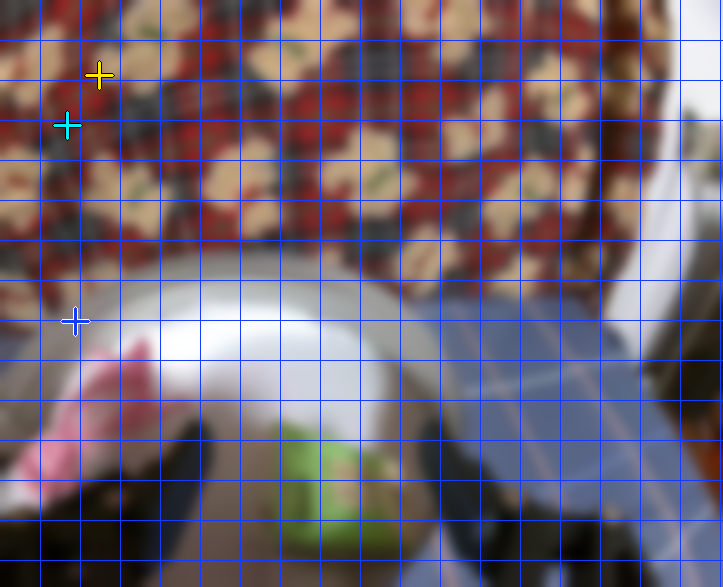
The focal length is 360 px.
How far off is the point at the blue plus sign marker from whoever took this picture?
~7.7 in
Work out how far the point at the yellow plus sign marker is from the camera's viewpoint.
~6.3 in
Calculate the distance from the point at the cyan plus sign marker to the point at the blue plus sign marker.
~5.7 in
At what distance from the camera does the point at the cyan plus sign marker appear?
~6.6 in
